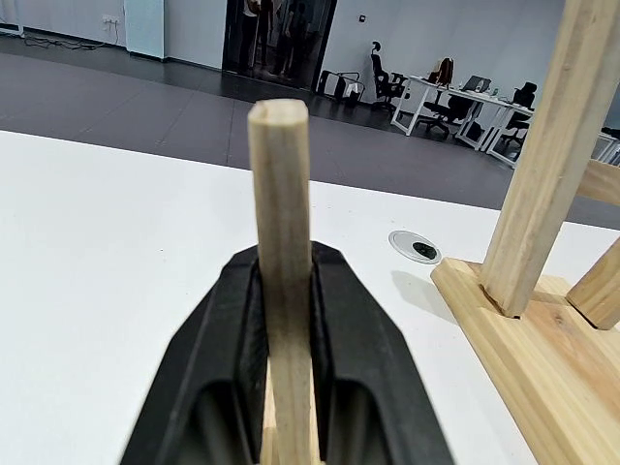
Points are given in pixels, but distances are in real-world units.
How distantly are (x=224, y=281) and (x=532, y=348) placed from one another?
23.9cm

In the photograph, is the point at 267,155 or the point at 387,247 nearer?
the point at 267,155

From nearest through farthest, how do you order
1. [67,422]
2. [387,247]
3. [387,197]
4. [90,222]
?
[67,422] → [90,222] → [387,247] → [387,197]

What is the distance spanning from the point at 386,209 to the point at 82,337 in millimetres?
360

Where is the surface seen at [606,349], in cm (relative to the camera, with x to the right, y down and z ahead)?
(23.8, 8.4, 22.9)

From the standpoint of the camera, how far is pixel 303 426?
98 millimetres

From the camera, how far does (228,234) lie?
0.276m

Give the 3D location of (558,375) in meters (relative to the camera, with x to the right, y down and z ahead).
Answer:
(0.168, 0.088, 0.194)

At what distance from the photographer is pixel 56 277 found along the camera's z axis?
0.194m

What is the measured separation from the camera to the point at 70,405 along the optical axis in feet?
0.452

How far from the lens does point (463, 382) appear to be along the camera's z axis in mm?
201

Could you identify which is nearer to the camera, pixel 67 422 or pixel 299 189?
pixel 299 189

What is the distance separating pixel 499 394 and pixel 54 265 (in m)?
0.316

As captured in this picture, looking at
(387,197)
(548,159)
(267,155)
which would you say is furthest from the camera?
(387,197)

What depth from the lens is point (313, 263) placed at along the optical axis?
2.96 inches

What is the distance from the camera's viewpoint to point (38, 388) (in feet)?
0.458

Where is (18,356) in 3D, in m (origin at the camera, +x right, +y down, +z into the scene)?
(-0.148, 0.058, 0.149)

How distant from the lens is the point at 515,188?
0.694 feet

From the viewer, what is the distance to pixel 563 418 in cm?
16.7

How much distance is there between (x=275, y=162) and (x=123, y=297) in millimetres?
182

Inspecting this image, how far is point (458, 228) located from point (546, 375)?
0.838ft

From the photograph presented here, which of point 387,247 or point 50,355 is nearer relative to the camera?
point 50,355

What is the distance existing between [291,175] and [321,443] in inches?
2.27
